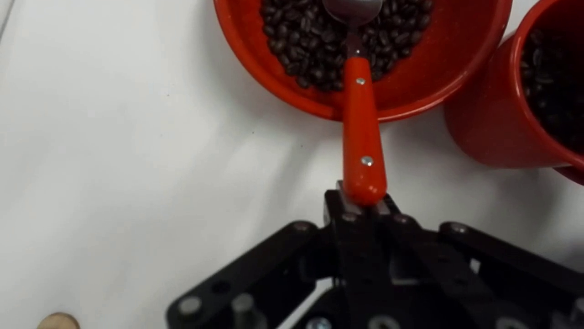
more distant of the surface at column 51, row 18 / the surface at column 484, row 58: surface at column 51, row 18
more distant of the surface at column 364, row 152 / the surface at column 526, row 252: surface at column 364, row 152
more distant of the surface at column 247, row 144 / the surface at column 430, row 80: surface at column 247, row 144
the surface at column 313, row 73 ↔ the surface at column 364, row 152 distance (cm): 9.4
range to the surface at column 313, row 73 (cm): 21.4
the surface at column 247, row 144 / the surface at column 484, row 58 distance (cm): 14.8
